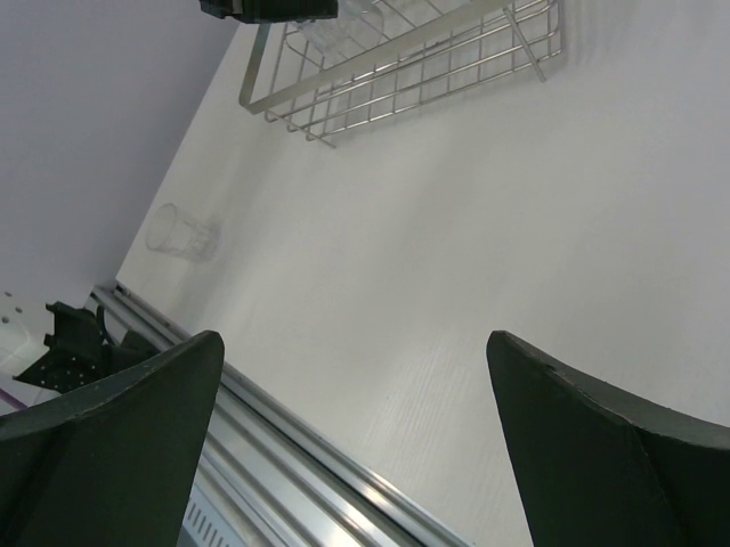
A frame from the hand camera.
The point at x=704, y=43 sits 306 millimeters from the camera.
The point at x=722, y=252 sits 262 millimeters from the camera.
The point at x=399, y=452 sits 347 millimeters from the camera.
The point at x=374, y=415 sits 371 millimeters from the camera.
The point at x=124, y=351 sits 545 millimeters from the camera.
